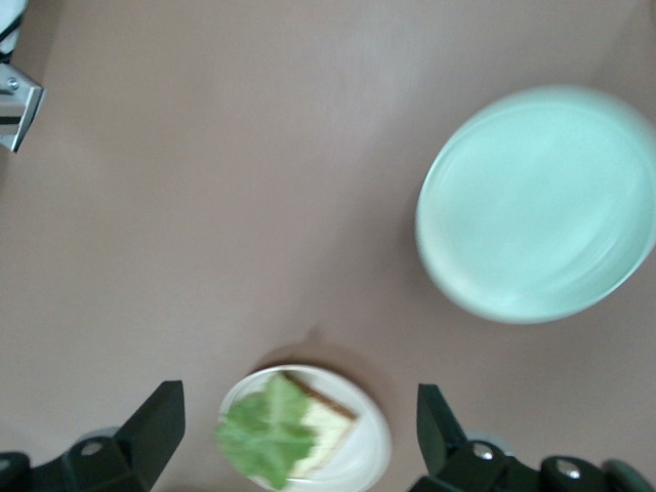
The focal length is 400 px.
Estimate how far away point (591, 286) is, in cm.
36.0
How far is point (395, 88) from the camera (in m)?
0.35
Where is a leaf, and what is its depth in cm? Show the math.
Pixel: (262, 438)
Opposite edges: (235, 403), (305, 458)
Apparent size = √((305 - 235)² + (458 - 403)²) = 89 px
Actual size ≈ 10.4 cm
Distance from the camera = focal length × actual size / apparent size = 400 × 10.4 / 89 = 46.7 cm
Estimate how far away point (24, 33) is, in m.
0.39
